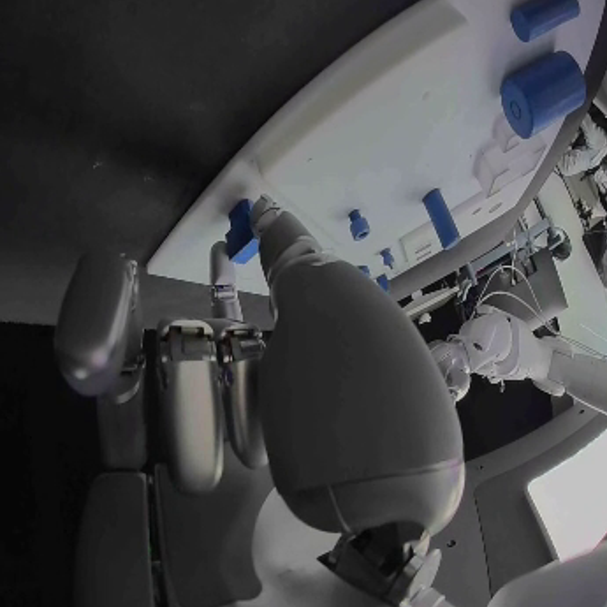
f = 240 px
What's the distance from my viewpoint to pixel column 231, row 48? 65 mm
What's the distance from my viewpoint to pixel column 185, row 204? 122 mm
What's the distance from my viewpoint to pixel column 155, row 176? 97 mm
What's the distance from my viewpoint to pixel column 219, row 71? 70 mm
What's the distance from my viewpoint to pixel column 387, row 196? 151 mm
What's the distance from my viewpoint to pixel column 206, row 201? 118 mm
